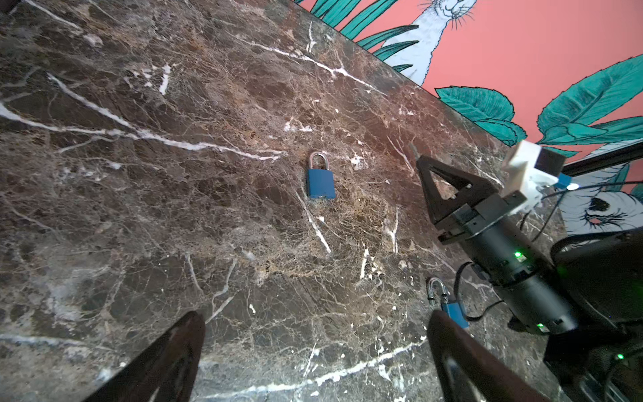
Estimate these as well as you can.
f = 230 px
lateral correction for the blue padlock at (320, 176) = Right.
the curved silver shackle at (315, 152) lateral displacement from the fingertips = Right by 0.5 centimetres.
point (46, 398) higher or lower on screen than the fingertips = Lower.
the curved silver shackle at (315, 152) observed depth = 31.4 centimetres.
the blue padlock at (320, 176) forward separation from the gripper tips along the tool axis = 21.4 centimetres.
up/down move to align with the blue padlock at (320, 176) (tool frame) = Down by 2.7 centimetres.
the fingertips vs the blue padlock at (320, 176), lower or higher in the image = Lower.
